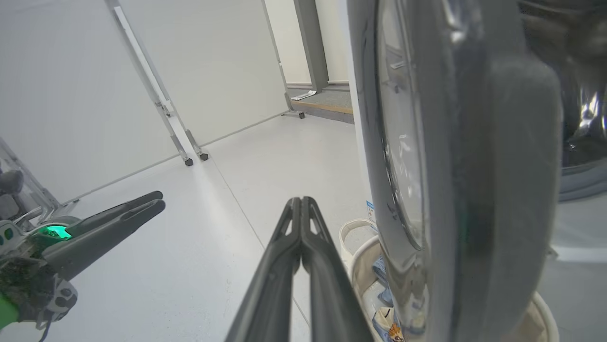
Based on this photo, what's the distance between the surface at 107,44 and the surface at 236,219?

1.39m

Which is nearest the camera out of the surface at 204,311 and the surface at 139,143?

The surface at 204,311

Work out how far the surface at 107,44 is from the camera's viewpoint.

1.40m

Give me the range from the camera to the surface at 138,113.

1.62m

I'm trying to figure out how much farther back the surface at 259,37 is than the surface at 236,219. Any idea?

0.94m

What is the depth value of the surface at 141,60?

1.53m

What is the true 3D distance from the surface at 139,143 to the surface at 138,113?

0.21m

